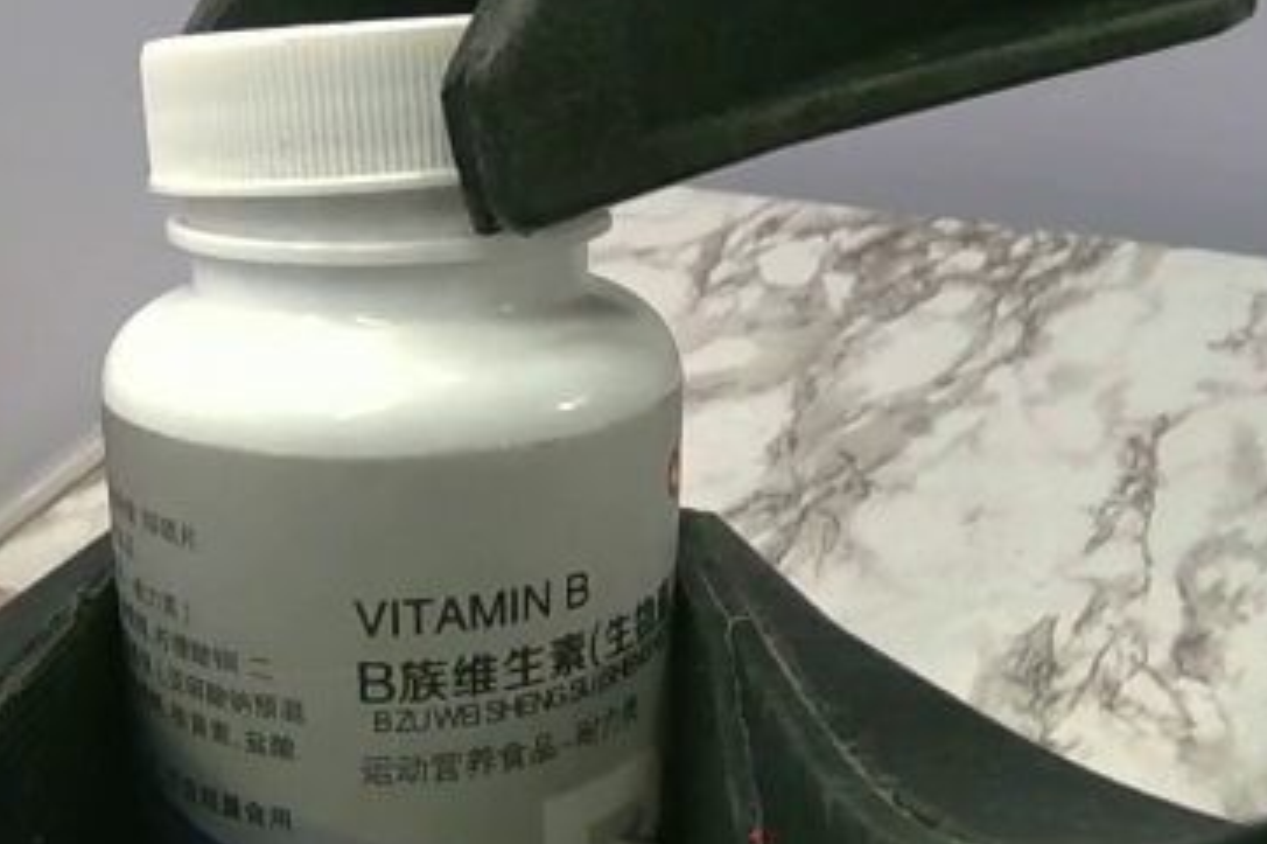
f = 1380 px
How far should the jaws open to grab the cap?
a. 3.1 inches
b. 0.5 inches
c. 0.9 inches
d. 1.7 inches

b

